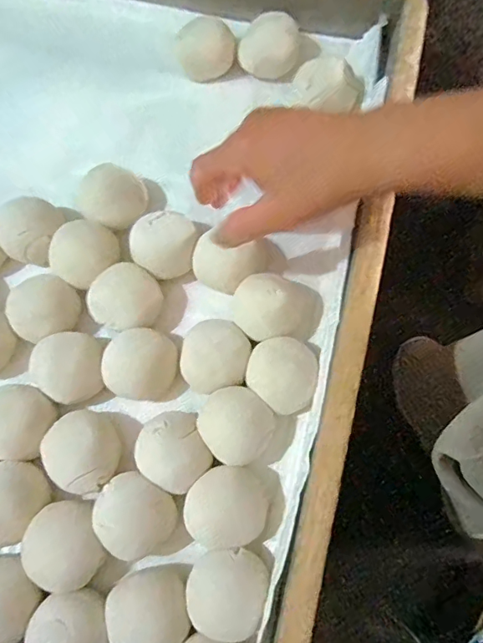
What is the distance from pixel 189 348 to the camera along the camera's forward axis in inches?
14.35

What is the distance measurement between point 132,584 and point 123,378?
137mm

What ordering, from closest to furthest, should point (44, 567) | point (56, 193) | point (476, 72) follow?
point (44, 567) → point (56, 193) → point (476, 72)

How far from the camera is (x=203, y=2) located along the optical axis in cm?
45.2

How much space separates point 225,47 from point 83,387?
32.6 cm

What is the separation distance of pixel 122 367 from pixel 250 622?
0.190 m

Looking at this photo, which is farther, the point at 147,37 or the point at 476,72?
the point at 476,72

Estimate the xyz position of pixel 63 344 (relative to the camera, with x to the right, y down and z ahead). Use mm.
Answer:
(-135, 17, 363)

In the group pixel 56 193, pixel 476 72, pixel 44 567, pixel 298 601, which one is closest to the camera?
pixel 298 601

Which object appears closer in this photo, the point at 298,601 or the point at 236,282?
the point at 298,601

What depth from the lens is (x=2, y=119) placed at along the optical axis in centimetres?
45.0

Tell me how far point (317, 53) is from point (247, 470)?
1.244ft

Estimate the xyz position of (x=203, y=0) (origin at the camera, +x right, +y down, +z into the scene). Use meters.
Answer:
(-0.036, -0.303, 0.450)

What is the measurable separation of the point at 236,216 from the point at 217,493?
0.192 metres

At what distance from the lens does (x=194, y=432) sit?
34.3 centimetres

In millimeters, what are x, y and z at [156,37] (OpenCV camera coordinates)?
(-81, -272, 458)

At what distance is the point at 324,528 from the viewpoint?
0.969 feet

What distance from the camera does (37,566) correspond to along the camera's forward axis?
320 millimetres

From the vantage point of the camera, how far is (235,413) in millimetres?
335

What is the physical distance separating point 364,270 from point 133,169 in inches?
9.15

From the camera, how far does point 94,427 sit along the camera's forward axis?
35.1 cm

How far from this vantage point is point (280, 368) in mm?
340

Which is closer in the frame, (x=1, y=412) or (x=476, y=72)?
(x=1, y=412)
